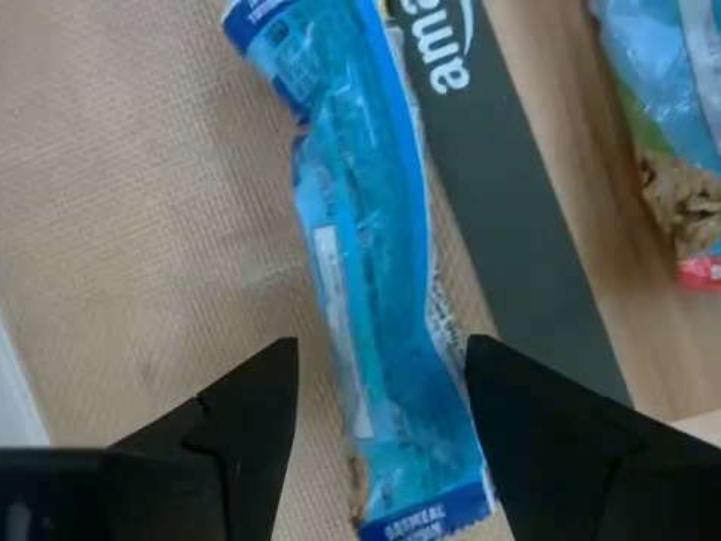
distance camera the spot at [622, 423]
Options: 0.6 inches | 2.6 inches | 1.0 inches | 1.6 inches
2.6 inches

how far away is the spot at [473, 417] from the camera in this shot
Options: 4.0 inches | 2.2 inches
4.0 inches

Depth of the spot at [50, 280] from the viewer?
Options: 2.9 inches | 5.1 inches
5.1 inches

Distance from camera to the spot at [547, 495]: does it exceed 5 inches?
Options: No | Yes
No

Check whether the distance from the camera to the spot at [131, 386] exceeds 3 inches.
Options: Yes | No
Yes

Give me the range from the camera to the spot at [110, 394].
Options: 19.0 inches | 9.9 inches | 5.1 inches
5.1 inches

